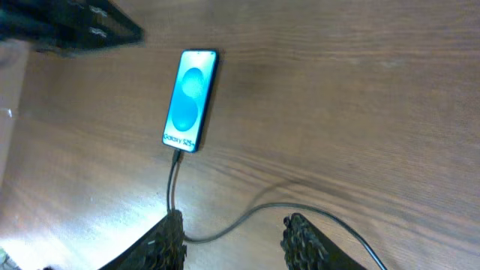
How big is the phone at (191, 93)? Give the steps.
True span ~ 15.7 cm
Endpoints: (179, 148), (201, 50)
Span in the image = sqrt((201 - 179)**2 + (148 - 50)**2) = 100 px
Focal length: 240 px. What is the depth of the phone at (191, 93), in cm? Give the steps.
Distance from the camera = focal length * true span / span in the image = 240 * 15.7 / 100 = 37.7 cm
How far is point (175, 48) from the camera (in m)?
0.427
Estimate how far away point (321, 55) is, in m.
0.295
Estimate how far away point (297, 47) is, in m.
0.312
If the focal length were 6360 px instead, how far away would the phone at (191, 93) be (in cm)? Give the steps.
Distance from the camera = focal length * true span / span in the image = 6360 * 15.7 / 100 = 998.5 cm
